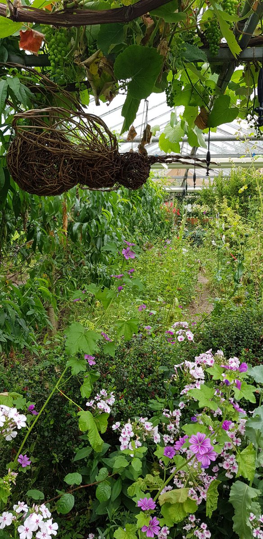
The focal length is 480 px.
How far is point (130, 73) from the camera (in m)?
1.220
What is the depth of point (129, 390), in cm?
182.6
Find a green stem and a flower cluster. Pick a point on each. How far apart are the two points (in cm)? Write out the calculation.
Green stem: at (38, 417), depth ≈ 149.1 cm
Flower cluster: at (136, 433), depth ≈ 148.3 cm
Difference in the image plane ≈ 31.1 cm
Depth difference = 149.1 - 148.3 = 0.8 cm
Total distance = √(difference in the image plane² + depth difference²) = √(31.1² + 0.8²) = 31.1 cm
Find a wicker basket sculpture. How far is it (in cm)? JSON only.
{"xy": [73, 153], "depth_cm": 128.0}
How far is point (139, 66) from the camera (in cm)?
120.8
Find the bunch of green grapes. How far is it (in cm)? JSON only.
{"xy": [58, 49], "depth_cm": 129.0}
